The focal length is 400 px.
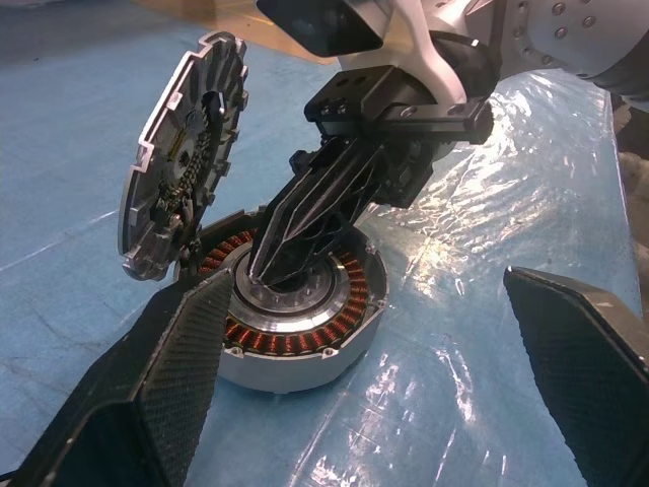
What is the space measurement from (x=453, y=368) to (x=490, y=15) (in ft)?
0.558

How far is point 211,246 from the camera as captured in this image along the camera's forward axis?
18.2 cm

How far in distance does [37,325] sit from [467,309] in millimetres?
211

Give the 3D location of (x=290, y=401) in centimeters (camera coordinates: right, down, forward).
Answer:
(-1.4, 6.3, 16.3)

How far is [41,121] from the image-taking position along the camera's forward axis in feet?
1.043

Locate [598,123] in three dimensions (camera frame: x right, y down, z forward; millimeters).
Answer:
(330, -151, 475)

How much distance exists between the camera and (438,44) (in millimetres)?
179

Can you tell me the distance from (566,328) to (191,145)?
11.9 cm

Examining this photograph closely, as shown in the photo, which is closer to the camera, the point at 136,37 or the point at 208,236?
the point at 208,236

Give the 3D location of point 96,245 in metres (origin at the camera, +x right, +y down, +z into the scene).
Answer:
(-0.128, -0.001, 0.220)

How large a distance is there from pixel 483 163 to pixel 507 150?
0.157 feet

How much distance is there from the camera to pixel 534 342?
3.54 inches

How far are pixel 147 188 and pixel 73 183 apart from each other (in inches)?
7.58

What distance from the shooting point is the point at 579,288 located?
0.257 ft

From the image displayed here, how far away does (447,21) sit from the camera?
0.183 metres

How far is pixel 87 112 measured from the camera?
0.338m

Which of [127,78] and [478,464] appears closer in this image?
[478,464]

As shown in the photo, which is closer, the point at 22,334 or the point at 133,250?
the point at 133,250

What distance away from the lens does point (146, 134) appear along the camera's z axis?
10.4 cm

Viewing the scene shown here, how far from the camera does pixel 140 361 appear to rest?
0.063 m

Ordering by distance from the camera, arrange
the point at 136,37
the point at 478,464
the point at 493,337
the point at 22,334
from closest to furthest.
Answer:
the point at 478,464 < the point at 22,334 < the point at 493,337 < the point at 136,37

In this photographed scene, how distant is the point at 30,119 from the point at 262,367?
1.022ft

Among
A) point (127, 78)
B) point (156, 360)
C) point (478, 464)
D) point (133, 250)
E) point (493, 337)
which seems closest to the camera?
point (156, 360)
